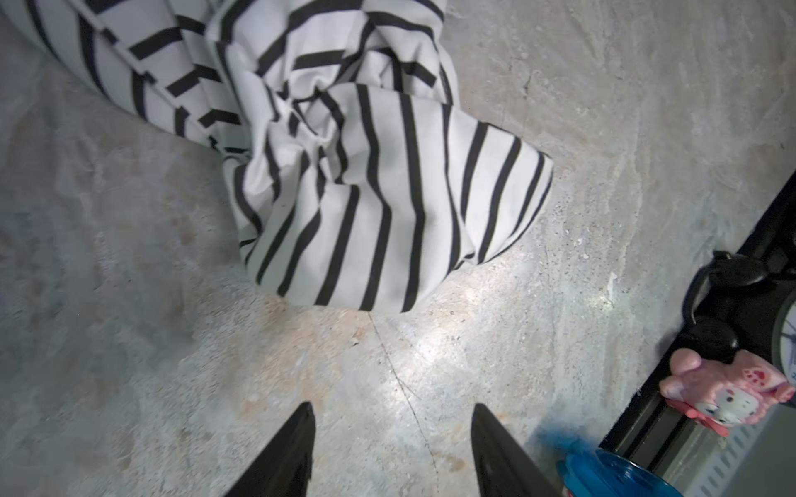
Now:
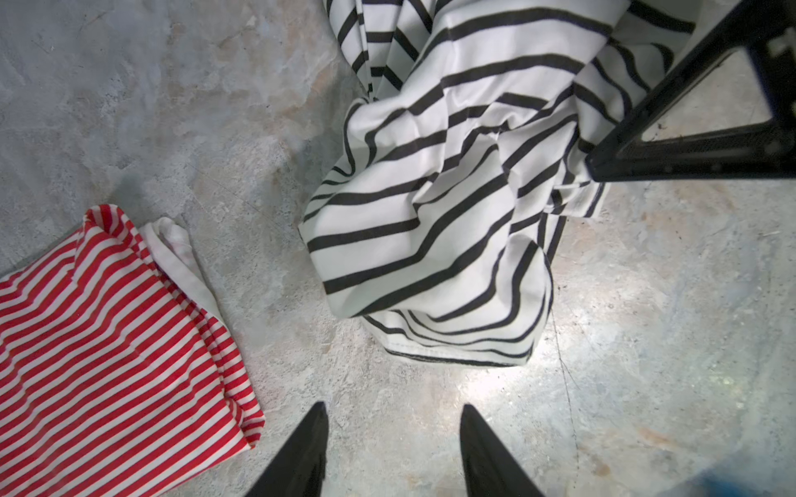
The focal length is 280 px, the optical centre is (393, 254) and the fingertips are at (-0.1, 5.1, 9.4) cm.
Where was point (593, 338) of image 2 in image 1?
[422, 348]
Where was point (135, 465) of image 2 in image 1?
out of view
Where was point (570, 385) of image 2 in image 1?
[412, 399]
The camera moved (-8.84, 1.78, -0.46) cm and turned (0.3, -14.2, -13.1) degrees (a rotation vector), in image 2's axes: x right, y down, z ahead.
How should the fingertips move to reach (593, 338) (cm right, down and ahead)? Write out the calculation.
In image 1: (422, 348)
Lens distortion: small
With the camera's turn undone = (422, 348) rotated by (-0.3, 14.2, 13.1) degrees = (471, 367)
Shift in x = 471 - 593 = -122 px
Pixels from centre = 471 - 393 = 78 px
Depth = (focal length * move right - pixels from centre * move ahead) / shift = (280 * (-8.84) - 78 * (-0.46)) / (-122) = (-2475.2 - (-35.88)) / (-122) = -2439.32 / (-122) = 20.0 cm
Right of the camera: about 14.4 cm
Down from the camera: about 5.7 cm
From the fingertips = (right, down, depth) - fingertips = (14.4, 5.7, 20.0) - (-0.1, 5.1, 9.4) = (14.5, 0.6, 10.6) cm
Between the fingers? no
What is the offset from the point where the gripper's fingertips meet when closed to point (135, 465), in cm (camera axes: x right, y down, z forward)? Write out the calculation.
In image 1: out of view, so can't triangulate
Depth: about 18.8 cm
Right of the camera: about -17.4 cm
Down from the camera: about 13.4 cm
From the fingertips = (right, down, depth) - fingertips = (-17.4, 13.4, 18.8) - (-0.1, 5.1, 9.4) = (-17.3, 8.3, 9.4) cm
Between the fingers? no
